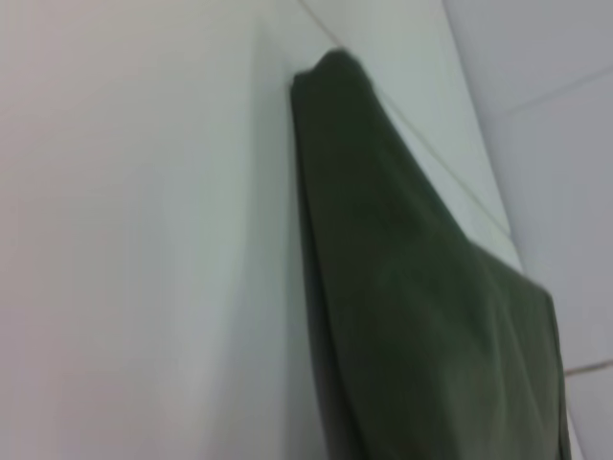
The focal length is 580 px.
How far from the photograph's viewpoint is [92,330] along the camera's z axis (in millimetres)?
148

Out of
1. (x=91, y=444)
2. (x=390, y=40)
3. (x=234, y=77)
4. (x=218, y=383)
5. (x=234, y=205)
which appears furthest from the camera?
(x=390, y=40)

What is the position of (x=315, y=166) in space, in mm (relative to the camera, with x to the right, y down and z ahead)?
(8, -33, 281)

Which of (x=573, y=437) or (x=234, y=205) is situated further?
(x=573, y=437)

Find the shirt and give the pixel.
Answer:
[412,317]

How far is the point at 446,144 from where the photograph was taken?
0.633 metres

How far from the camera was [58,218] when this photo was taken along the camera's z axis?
0.151 m

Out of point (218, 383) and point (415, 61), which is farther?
point (415, 61)

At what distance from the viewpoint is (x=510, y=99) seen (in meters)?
0.872

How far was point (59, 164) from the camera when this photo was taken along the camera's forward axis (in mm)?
157

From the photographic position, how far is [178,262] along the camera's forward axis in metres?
0.185

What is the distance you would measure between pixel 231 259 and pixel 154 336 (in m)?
0.051

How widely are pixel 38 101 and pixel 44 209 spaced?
0.105ft

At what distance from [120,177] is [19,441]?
80mm

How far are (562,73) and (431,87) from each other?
0.295 m

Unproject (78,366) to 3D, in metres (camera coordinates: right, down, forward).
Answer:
(-0.053, 0.032, 0.140)

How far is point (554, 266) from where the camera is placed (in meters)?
0.786

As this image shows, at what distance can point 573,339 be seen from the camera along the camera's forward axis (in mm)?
751
